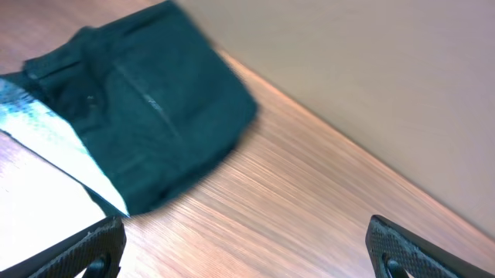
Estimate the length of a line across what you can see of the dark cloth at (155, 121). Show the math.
Physical size ≈ 24.6 cm
Edges: (81, 30), (202, 177)
Size in pixels = √((202 − 81)² + (177 − 30)²) = 190 px
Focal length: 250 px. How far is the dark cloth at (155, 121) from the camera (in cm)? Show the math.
Depth = focal length × physical size ÷ size in pixels = 250 × 24.6 ÷ 190 = 32.4 cm
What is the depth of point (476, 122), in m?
0.318
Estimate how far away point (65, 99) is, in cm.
28.6
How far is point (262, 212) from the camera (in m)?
0.366
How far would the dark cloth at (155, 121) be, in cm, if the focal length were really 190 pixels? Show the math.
Depth = focal length × physical size ÷ size in pixels = 190 × 24.6 ÷ 190 = 24.6 cm
